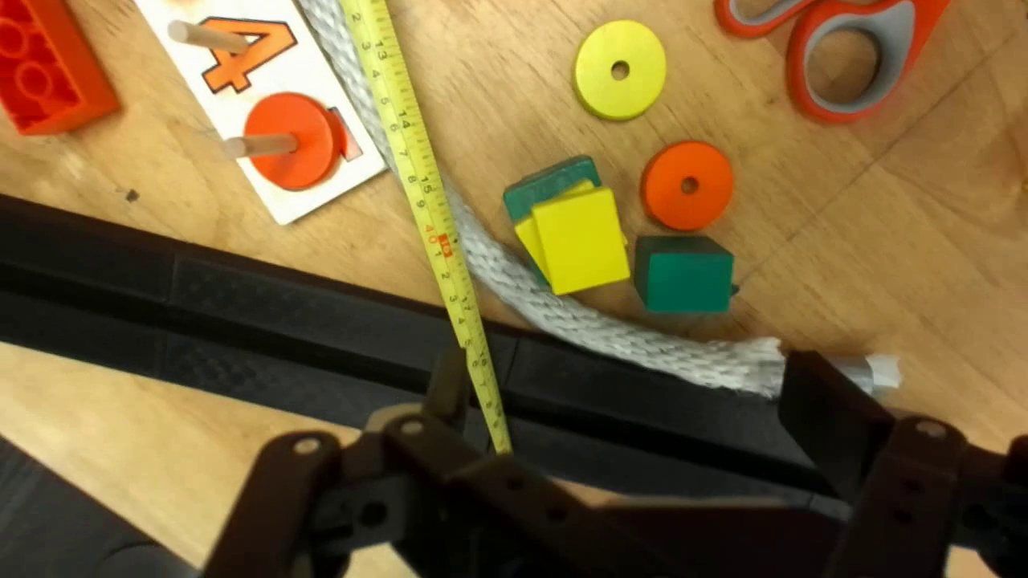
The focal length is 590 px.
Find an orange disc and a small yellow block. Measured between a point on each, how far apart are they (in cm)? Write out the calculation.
Orange disc: pixel (687, 177), depth ≈ 24.6 cm
Small yellow block: pixel (576, 217), depth ≈ 21.2 cm
Gap in the image plane ≈ 5.4 cm
Depth gap = 24.6 - 21.2 = 3.4 cm
Total distance = sqrt(gap in the image plane^2 + depth gap^2) = sqrt(5.4^2 + 3.4^2) = 6.4 cm
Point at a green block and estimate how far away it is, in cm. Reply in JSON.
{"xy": [683, 263], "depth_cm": 22.7}
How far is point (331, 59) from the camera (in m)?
0.233
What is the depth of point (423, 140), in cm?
22.7
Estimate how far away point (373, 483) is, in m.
0.110
